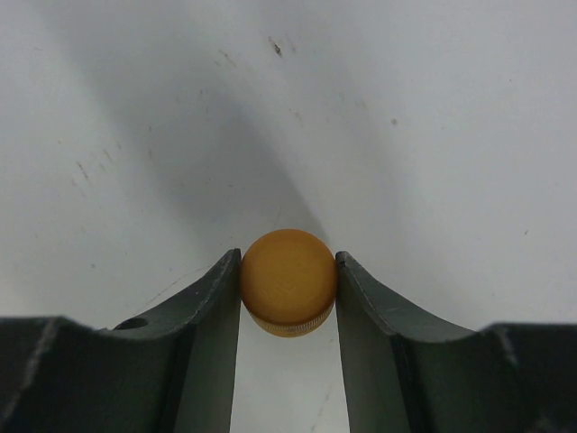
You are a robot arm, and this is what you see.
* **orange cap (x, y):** (288, 280)
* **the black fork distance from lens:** no black fork in view
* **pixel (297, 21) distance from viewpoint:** 15.3 cm
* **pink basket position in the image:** not in view
